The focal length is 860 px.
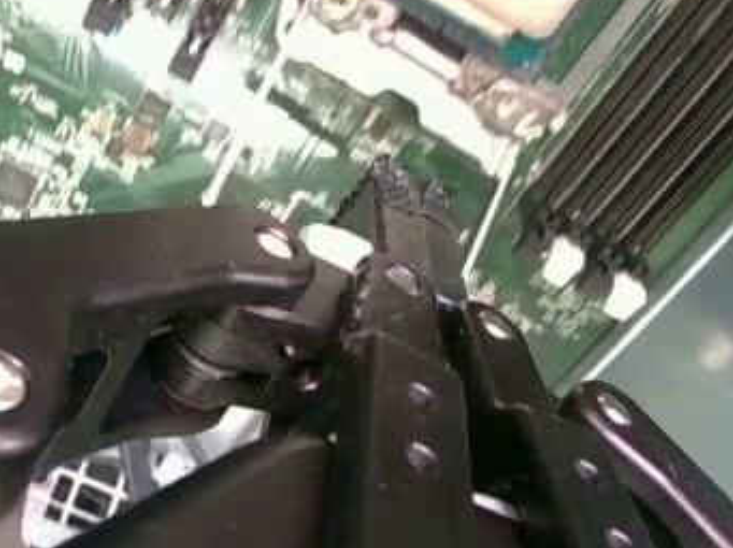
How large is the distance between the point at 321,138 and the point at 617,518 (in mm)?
144

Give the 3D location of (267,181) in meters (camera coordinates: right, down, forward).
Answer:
(-0.026, -0.024, 0.222)

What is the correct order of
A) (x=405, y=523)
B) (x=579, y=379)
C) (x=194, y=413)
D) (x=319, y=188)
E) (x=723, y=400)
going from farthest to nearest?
(x=579, y=379) > (x=319, y=188) > (x=723, y=400) > (x=194, y=413) > (x=405, y=523)

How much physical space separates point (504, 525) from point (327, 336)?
1.37 inches

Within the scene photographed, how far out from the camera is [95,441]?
3.81 inches

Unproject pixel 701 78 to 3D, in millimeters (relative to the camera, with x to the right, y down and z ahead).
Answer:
(80, -47, 205)

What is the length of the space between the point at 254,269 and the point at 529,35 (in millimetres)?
116

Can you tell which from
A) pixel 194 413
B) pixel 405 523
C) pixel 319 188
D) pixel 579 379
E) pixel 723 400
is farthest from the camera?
pixel 579 379

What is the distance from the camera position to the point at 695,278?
22.8 centimetres

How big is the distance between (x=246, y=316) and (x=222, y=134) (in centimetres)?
11.7

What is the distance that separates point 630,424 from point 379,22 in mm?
114

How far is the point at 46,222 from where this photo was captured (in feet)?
0.303

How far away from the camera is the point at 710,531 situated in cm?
10.5

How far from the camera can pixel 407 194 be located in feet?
0.519

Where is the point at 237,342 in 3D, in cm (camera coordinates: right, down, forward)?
(-1.6, 0.9, 10.8)

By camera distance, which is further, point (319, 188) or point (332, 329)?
point (319, 188)

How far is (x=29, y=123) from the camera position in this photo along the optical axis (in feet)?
0.697

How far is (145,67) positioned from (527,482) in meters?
0.151

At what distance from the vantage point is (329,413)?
0.308ft

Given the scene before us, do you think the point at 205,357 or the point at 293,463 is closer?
the point at 293,463

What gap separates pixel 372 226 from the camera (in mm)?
147

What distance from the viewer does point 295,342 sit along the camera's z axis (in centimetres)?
11.3

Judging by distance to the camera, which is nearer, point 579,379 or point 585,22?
point 585,22
